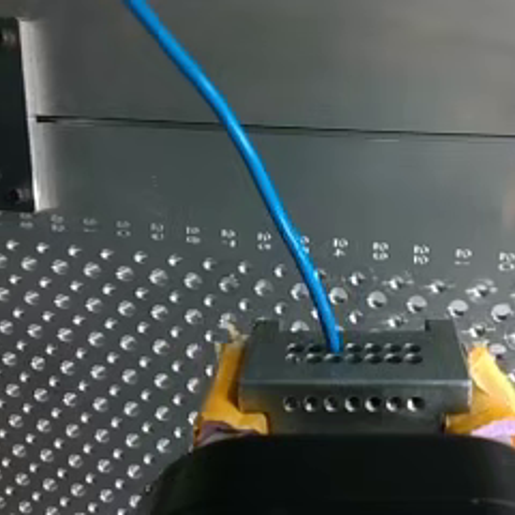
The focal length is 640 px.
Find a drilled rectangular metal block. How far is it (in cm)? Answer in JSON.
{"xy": [385, 387], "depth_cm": 11.1}
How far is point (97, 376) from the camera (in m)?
0.375
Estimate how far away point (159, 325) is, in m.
0.355
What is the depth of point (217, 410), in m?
0.115
